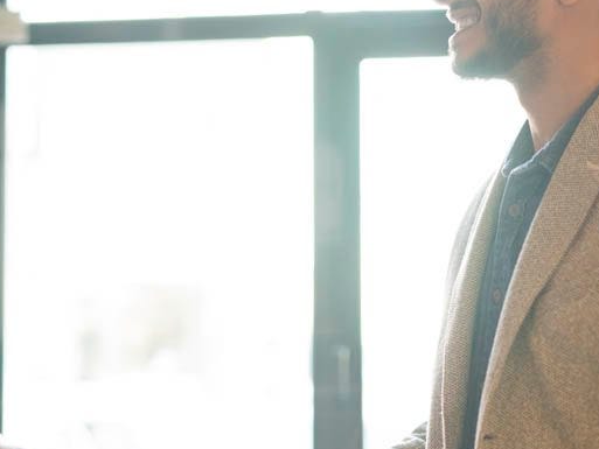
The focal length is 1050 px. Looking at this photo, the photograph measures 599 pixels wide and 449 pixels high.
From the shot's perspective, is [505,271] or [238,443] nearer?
[505,271]

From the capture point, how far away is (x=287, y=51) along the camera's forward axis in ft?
9.80

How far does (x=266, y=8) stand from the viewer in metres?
3.02

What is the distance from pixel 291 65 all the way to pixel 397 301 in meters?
0.72

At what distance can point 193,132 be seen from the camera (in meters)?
3.04

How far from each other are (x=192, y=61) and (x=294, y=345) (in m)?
0.87

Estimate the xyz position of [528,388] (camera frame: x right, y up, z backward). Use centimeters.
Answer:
(28, -21, -135)

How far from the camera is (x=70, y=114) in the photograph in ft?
10.1

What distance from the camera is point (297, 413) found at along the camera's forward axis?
9.77 feet

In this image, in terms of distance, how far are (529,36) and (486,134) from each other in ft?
4.60

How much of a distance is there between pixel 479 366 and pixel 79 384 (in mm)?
1825

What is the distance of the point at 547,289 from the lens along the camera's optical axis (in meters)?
1.35

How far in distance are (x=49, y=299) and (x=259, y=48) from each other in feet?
3.16

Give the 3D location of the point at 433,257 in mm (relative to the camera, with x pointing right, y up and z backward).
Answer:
(366, -89, -2935)

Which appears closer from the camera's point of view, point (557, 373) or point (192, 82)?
point (557, 373)

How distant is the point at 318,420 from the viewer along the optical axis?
293 centimetres

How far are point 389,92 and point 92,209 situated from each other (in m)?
0.92

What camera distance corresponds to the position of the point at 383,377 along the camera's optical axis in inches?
116

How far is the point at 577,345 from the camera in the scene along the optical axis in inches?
51.6

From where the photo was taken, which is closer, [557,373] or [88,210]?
[557,373]

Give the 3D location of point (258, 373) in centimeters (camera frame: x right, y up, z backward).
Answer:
(-12, -42, -300)
